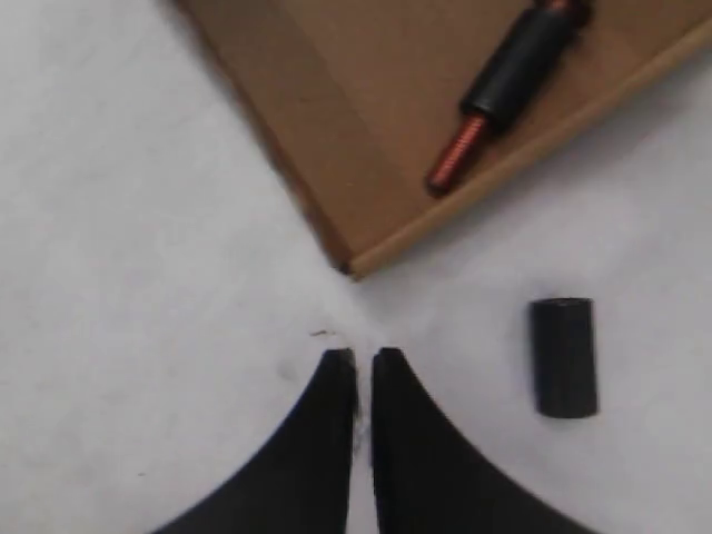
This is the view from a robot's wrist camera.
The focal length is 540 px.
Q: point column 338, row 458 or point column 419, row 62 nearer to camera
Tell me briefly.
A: Point column 338, row 458, by the look of it.
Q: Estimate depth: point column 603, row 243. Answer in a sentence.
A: It's about 17.8 cm away.
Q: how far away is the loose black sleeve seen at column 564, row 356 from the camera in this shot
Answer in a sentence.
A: That's 16.4 cm.
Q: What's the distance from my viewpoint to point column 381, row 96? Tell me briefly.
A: Around 17.9 cm.
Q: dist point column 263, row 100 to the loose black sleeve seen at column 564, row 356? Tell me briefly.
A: Roughly 12.5 cm in a straight line.
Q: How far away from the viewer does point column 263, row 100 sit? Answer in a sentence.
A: Point column 263, row 100 sits about 18.1 cm away.
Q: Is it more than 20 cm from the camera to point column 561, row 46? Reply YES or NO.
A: NO.
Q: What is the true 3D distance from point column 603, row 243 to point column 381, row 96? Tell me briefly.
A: Roughly 8.7 cm in a straight line.
